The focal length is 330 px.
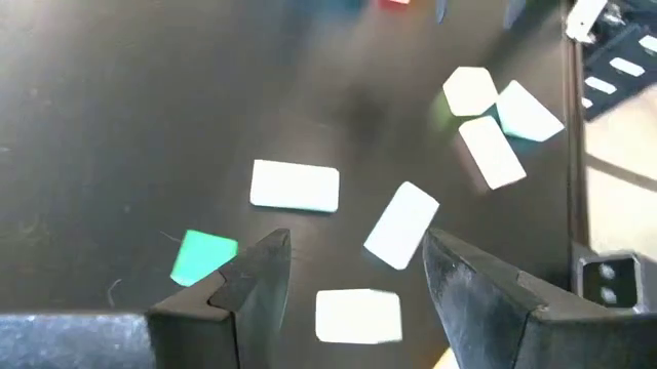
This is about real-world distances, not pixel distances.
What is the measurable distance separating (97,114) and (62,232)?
0.09 metres

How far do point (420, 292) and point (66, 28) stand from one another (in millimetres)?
344

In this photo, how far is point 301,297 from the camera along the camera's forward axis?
0.22m

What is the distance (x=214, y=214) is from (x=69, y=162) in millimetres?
103

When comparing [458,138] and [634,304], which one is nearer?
[634,304]

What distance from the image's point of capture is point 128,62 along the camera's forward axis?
26.2 centimetres

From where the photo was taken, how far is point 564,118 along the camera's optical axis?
13.61 inches

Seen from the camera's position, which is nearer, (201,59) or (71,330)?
(71,330)

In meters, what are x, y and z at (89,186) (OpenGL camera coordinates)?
(-0.162, 0.001, -0.222)

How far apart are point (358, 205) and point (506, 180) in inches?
5.67

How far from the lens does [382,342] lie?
0.735 feet

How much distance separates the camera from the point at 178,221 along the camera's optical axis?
8.87 inches

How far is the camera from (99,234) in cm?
21.2

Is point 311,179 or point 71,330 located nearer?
point 71,330

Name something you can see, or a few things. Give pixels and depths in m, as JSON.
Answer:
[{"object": "green block", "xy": [203, 256], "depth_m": 0.194}, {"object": "whitish block", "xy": [357, 316], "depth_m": 0.224}]

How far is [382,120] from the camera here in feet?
0.96

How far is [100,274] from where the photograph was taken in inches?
8.03

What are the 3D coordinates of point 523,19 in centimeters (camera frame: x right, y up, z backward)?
(23.0, 20.1, -39.4)
